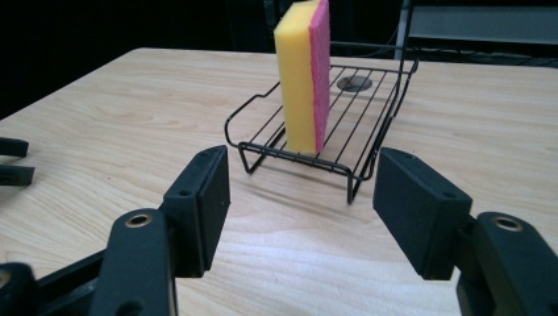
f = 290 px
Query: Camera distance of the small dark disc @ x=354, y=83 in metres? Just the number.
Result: 0.411
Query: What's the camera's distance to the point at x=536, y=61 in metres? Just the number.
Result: 1.403
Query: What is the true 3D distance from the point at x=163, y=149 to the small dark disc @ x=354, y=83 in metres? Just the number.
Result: 0.275
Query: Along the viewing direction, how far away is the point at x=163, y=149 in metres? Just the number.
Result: 0.356
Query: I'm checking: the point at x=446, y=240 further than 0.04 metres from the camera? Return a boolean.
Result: True
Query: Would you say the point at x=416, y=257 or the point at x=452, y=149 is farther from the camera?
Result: point at x=452, y=149
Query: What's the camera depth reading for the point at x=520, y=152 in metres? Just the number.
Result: 0.268
